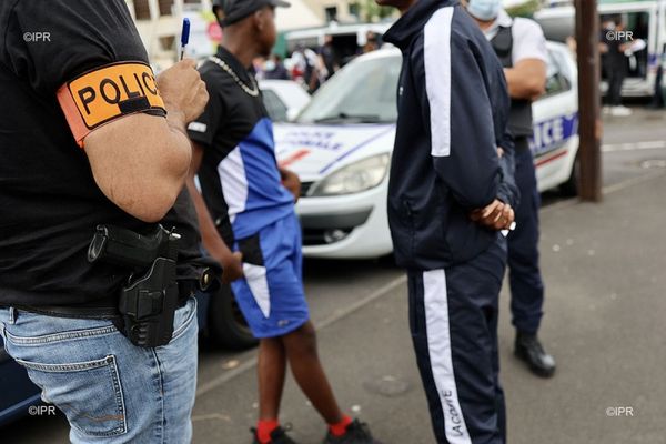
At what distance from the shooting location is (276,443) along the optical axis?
9.39ft

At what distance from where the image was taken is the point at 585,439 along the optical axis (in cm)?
284

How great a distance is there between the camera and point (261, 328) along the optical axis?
2.69 metres

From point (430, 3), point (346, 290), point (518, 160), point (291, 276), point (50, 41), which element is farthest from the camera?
point (346, 290)

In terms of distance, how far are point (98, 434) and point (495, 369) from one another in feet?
4.65

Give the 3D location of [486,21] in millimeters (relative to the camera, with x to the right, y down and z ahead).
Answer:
(798, -1040, 3584)

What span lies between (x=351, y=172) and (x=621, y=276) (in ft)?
6.42

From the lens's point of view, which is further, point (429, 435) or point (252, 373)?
point (252, 373)

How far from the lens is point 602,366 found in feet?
11.3

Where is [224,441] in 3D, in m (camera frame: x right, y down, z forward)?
(-0.48, 0.96, 3.04)

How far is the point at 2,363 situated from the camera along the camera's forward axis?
2.62 m

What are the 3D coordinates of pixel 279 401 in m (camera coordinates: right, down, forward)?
(-0.23, 0.75, 2.89)

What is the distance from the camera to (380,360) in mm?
3691

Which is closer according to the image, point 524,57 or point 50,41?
point 50,41

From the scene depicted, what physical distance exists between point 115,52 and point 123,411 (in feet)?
2.42

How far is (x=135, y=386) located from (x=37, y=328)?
235 millimetres

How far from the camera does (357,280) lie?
5070 millimetres

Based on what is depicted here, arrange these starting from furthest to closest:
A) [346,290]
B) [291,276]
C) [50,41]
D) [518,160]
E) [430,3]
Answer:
[346,290]
[518,160]
[291,276]
[430,3]
[50,41]

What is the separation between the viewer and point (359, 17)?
129 feet

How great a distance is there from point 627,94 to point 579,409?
14.5 m

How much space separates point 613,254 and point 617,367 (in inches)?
75.8

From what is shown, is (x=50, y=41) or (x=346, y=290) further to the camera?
(x=346, y=290)

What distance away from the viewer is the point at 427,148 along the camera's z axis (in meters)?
2.06
